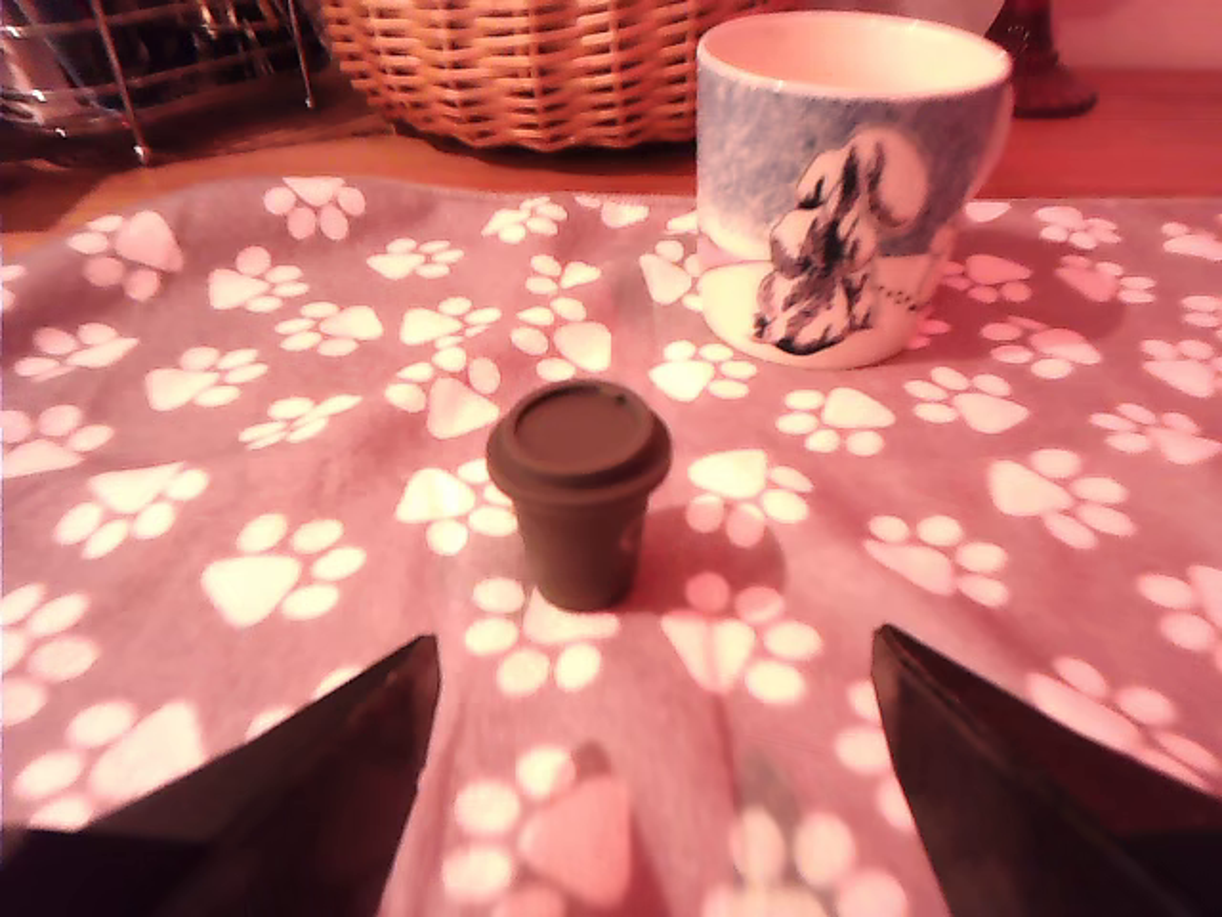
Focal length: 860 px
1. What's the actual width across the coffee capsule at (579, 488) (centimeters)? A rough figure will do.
3 cm or so.
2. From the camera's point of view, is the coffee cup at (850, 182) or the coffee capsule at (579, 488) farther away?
The coffee cup is farther.
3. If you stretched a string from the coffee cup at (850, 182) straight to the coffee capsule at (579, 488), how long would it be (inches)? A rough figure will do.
Looks like 5 in.
